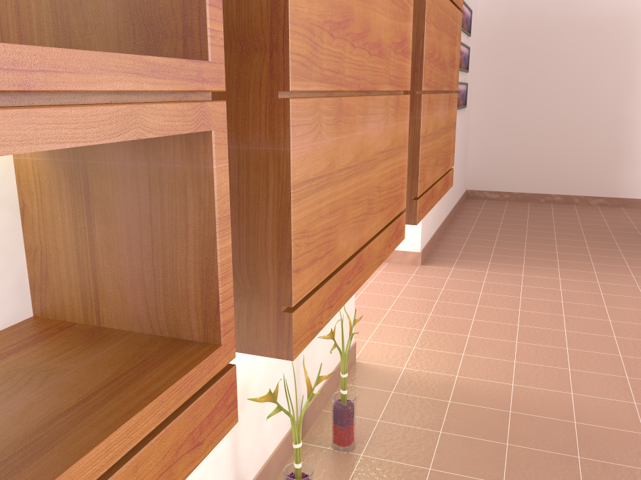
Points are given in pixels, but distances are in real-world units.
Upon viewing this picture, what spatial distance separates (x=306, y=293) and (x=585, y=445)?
162cm

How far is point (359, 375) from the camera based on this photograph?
2.68 metres

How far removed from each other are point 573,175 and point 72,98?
689 cm

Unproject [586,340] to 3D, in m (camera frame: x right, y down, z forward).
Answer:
(1.36, 0.51, 3.06)

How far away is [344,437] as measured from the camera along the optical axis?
2082 millimetres

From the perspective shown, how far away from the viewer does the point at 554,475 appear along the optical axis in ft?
6.49

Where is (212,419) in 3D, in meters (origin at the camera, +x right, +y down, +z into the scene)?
(-0.13, 0.22, 0.74)

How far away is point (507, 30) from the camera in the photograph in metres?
6.56

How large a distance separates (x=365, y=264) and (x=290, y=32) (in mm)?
647

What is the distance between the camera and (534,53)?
652 cm

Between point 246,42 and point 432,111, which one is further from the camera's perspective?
point 432,111

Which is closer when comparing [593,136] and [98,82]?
[98,82]

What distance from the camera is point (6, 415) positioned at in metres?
0.59

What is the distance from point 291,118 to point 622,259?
4299 mm

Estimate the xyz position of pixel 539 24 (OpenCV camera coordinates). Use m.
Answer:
(2.34, -2.31, 6.44)

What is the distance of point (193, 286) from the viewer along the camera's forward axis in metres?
0.74

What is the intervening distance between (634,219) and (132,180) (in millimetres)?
6175

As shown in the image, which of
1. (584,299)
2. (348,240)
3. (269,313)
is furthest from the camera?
(584,299)

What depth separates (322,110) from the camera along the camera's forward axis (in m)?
1.03

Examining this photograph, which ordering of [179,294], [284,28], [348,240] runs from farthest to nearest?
[348,240] → [284,28] → [179,294]

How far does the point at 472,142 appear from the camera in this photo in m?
6.95

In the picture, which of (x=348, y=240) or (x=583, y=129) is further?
(x=583, y=129)

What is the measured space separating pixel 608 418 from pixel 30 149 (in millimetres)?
2428
